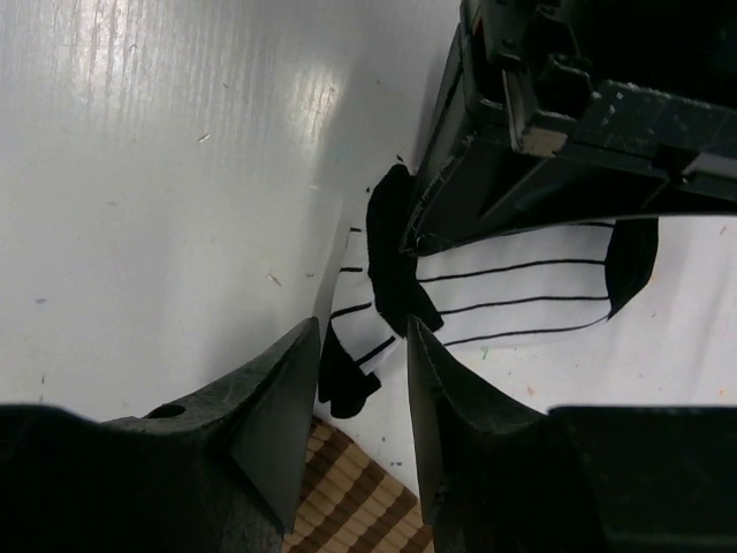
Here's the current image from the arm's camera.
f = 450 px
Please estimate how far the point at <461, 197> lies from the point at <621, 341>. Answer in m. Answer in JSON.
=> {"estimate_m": 0.161}
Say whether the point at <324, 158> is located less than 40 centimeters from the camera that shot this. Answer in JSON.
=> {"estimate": true}
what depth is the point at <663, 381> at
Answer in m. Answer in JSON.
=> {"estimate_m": 0.267}
